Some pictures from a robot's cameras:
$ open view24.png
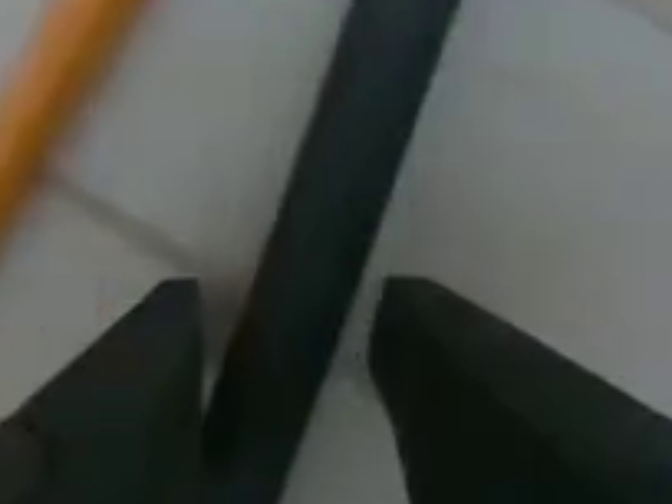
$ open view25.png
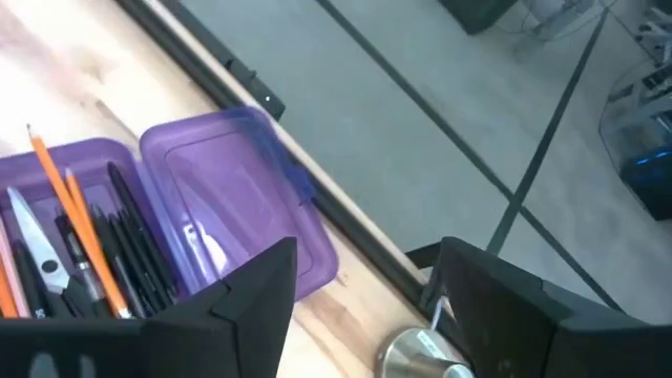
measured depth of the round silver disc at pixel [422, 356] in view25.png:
37.4 centimetres
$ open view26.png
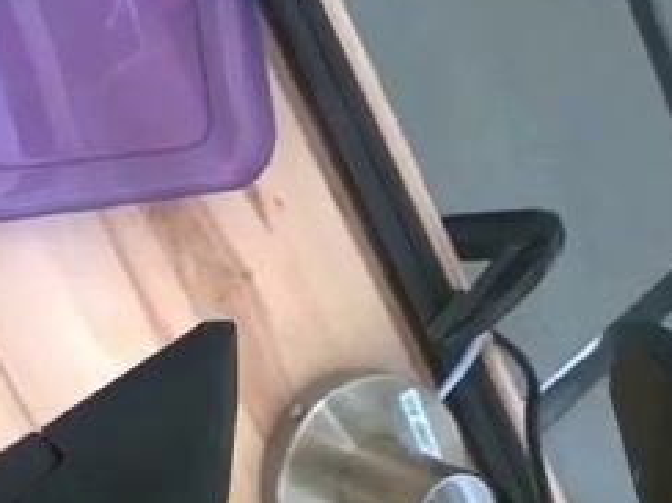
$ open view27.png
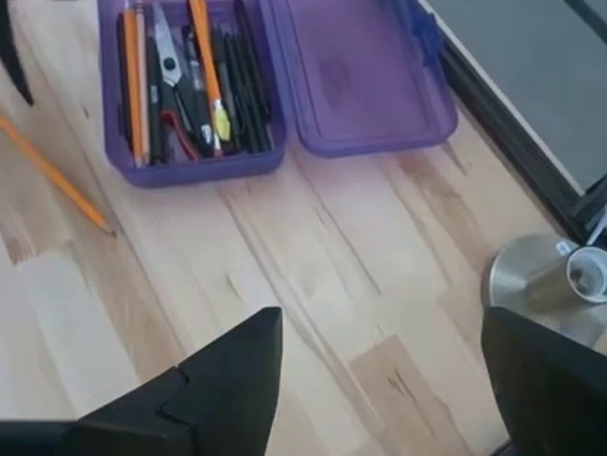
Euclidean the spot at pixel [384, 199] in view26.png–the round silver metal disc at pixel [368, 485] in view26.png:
13.1 centimetres
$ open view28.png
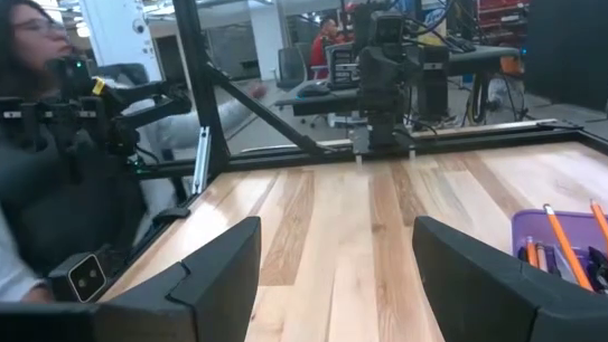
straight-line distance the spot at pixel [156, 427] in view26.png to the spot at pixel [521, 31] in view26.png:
168.0 centimetres
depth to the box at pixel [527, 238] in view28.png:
39.1 centimetres
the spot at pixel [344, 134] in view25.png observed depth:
158.0 centimetres
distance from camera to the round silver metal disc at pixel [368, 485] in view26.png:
38.3 centimetres
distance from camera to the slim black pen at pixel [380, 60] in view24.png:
9.3 centimetres
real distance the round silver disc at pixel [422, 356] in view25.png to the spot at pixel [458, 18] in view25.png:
253.3 centimetres
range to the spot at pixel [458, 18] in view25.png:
236.2 centimetres
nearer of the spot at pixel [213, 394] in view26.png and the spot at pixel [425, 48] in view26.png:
the spot at pixel [213, 394] in view26.png
